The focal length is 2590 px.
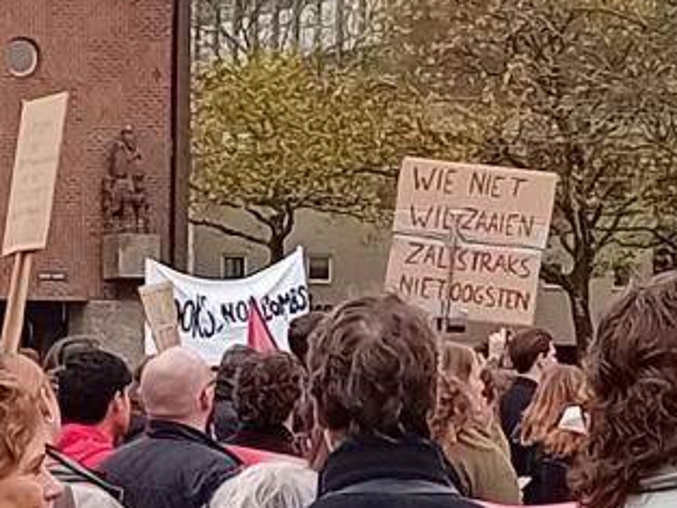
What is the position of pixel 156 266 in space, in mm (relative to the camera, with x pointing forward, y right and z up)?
(22158, -1556, -111)

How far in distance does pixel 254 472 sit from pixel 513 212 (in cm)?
932

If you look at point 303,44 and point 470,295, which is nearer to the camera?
point 470,295

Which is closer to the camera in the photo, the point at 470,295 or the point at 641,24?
the point at 470,295

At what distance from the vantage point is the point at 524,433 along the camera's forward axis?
11.3m

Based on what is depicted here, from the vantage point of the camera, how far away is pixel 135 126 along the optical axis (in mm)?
42939

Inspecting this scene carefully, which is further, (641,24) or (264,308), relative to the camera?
(641,24)

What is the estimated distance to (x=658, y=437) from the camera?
4560 millimetres

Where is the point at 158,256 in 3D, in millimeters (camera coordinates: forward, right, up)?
(42852, -2973, -36)

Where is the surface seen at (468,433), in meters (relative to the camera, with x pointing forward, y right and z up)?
(8.76, 0.44, -0.61)

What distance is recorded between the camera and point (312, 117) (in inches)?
2060

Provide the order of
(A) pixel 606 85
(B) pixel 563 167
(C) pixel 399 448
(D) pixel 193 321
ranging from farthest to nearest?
(B) pixel 563 167, (A) pixel 606 85, (D) pixel 193 321, (C) pixel 399 448

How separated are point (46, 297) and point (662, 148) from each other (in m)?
10.3

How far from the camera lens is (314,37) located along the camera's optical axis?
61.6m

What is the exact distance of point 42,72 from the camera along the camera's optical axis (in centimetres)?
4256

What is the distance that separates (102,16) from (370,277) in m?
17.9

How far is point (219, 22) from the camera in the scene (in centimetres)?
6343

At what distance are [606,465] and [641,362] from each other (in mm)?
195

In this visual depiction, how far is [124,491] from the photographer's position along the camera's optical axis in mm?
8305

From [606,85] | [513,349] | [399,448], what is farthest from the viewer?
[606,85]

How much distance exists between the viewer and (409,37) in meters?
49.3

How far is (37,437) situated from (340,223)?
54.1 meters

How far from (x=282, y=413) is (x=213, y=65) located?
47.3 m
